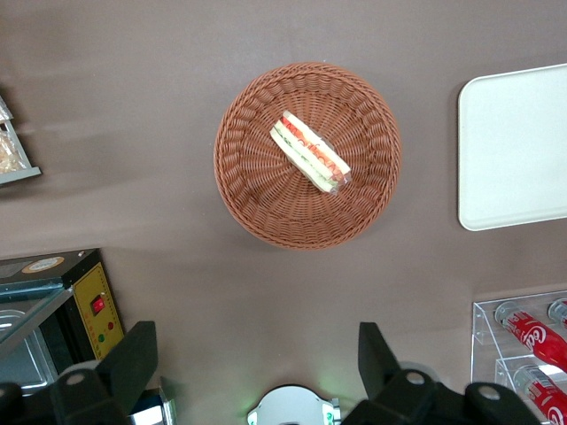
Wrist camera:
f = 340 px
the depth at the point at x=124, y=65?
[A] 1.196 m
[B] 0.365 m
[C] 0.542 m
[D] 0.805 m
[C]

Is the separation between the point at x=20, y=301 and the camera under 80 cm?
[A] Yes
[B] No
[A]

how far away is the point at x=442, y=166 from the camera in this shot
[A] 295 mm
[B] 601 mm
[B]

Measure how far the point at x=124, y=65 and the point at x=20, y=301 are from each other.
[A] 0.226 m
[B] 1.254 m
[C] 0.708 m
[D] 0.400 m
[D]

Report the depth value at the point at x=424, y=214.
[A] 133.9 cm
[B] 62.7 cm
[B]

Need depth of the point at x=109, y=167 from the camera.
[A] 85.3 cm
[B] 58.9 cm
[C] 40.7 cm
[B]

